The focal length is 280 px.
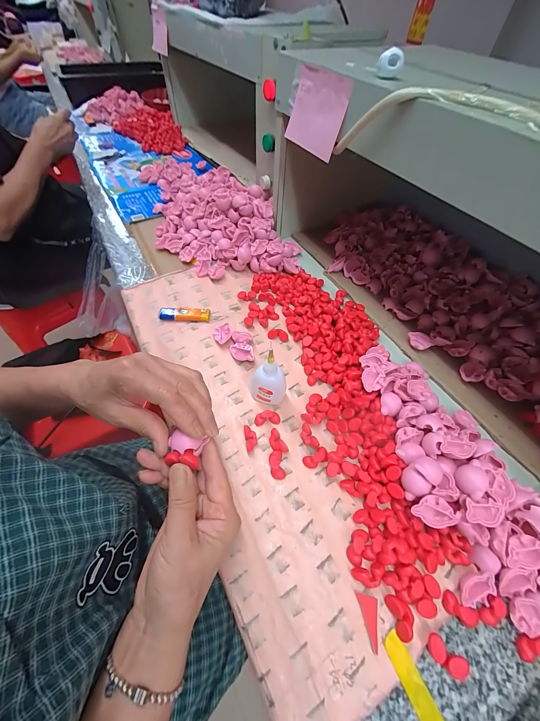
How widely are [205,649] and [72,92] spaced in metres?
1.91

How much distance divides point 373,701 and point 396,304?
45.0cm

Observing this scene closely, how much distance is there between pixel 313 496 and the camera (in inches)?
12.04

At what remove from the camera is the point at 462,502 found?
28.2cm

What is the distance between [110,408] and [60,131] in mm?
898

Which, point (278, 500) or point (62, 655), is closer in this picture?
point (62, 655)

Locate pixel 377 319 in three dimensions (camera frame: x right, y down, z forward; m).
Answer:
(0.176, -0.066, 0.451)

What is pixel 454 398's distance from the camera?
1.232 feet

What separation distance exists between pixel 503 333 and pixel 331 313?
0.851 ft

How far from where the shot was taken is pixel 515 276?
477mm

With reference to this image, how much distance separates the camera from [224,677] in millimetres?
327

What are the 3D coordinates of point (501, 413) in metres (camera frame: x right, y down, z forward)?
(0.301, 0.068, 0.361)

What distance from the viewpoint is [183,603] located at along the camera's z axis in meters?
0.20

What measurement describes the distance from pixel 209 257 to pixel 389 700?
596 millimetres

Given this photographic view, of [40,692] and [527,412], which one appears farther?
[527,412]

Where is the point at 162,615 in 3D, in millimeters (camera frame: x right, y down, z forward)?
(-76, 181, 202)

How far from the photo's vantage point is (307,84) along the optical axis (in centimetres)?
35.0

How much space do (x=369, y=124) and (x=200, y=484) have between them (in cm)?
39.9

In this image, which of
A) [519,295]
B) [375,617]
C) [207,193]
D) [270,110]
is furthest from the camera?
[207,193]

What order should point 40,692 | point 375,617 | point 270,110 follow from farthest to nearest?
point 270,110 → point 375,617 → point 40,692

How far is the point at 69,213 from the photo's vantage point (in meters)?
0.83

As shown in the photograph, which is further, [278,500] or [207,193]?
[207,193]

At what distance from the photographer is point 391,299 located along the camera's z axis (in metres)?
0.47
